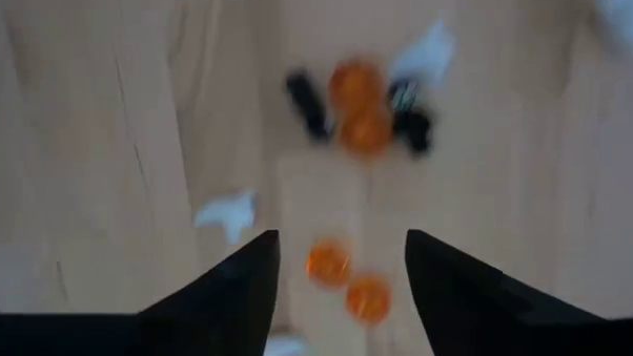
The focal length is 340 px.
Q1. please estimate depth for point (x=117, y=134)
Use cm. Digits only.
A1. 18.3

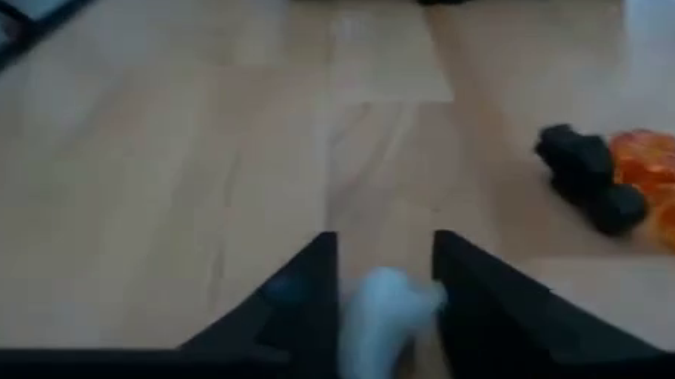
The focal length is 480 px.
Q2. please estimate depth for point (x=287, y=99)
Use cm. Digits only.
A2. 17.0

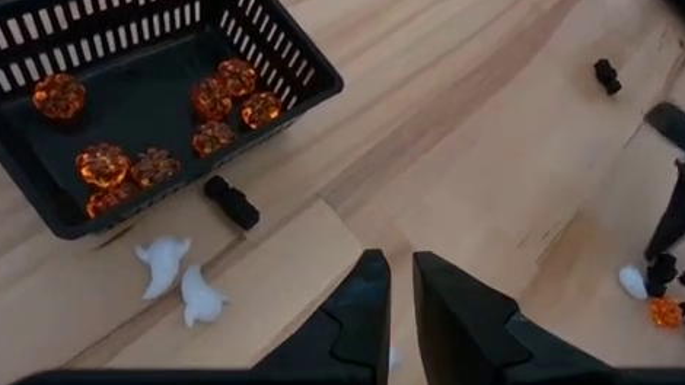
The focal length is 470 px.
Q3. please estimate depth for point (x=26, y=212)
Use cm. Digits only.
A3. 23.3

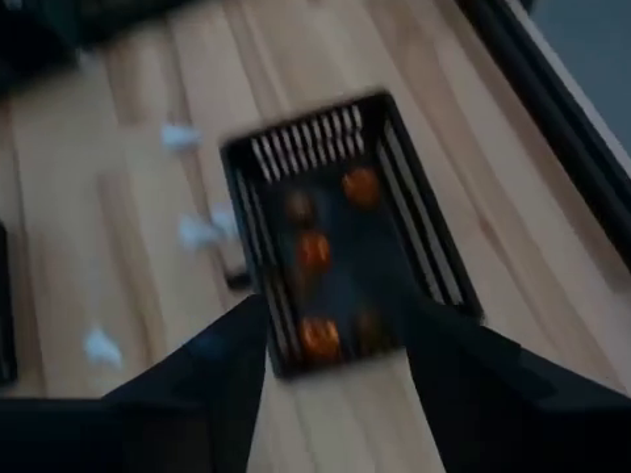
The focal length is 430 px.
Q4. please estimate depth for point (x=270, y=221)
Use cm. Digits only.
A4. 30.0

